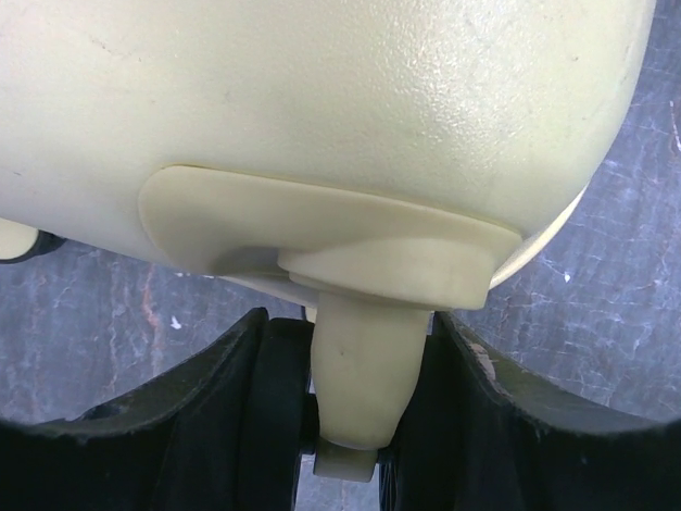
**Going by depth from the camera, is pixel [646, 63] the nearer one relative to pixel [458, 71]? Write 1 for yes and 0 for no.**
0

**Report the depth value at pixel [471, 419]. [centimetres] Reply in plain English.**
I'd say 9.2 cm.

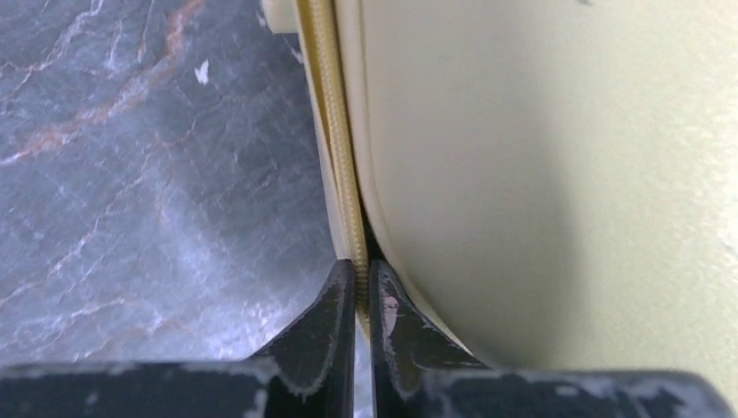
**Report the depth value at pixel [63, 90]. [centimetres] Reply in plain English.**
I'd say 22.8 cm.

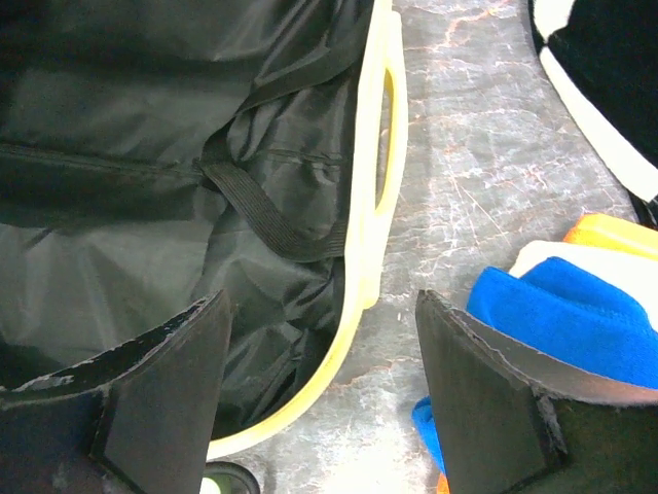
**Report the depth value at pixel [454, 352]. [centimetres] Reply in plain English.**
I'd say 10.4 cm.

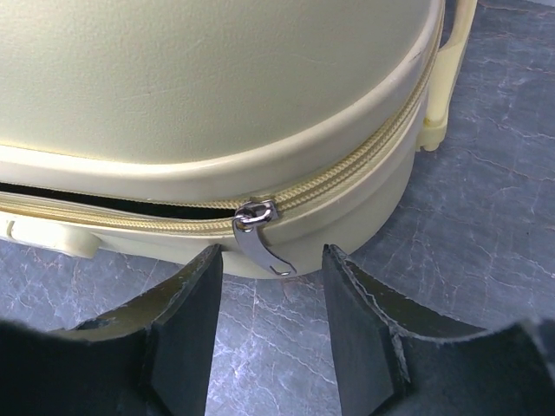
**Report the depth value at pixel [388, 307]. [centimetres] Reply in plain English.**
I'd say 8.4 cm.

